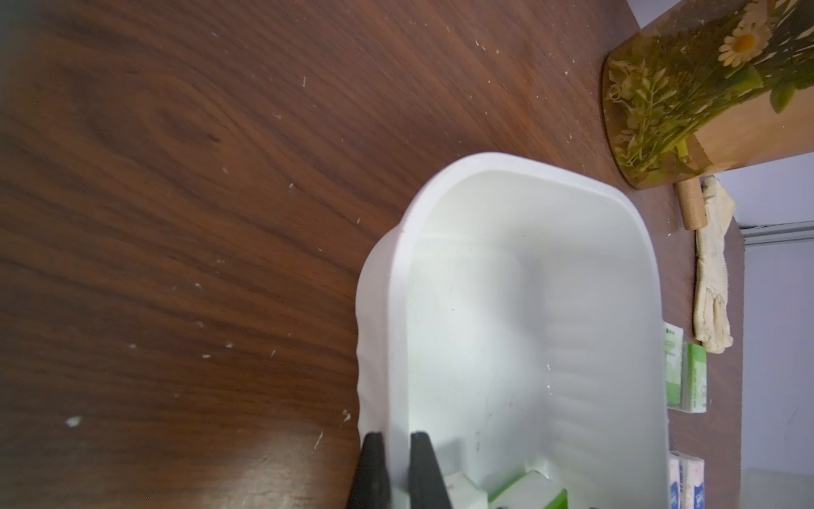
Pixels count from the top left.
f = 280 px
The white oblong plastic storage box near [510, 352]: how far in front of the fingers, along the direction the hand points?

Looks like 8.4 cm.

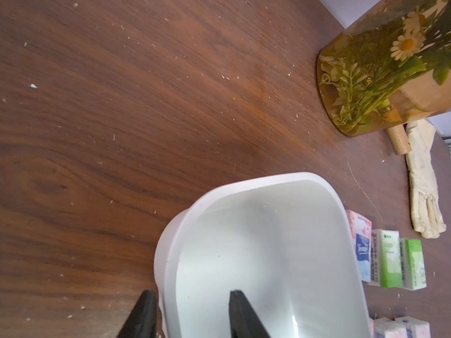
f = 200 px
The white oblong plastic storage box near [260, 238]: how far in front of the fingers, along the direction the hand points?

Looks like 9.2 cm.

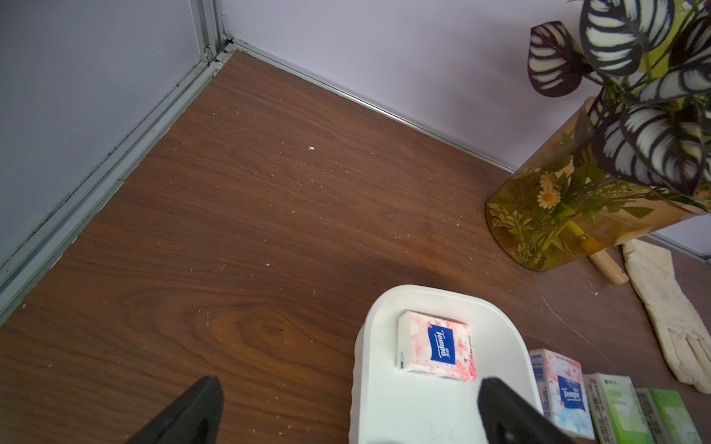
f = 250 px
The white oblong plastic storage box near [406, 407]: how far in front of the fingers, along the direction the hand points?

Looks like 8.5 cm.

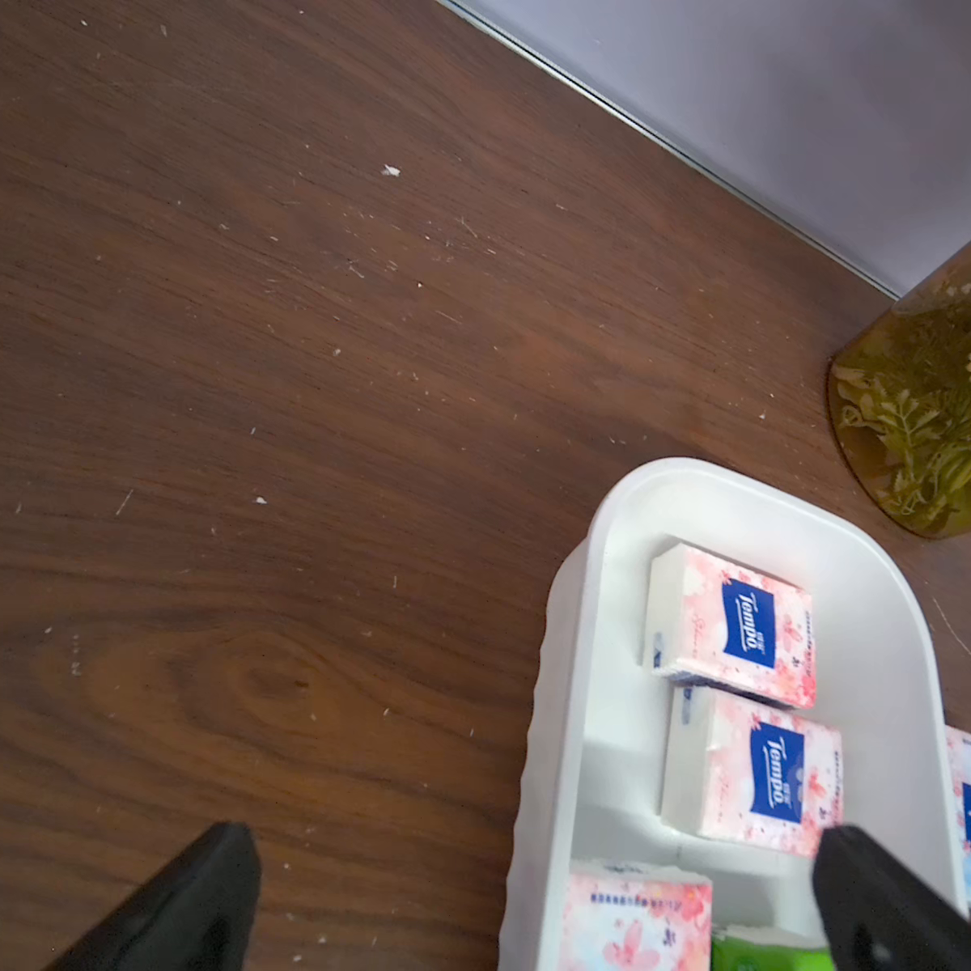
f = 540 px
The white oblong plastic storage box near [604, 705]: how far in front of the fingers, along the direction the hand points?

Looks like 11.3 cm.

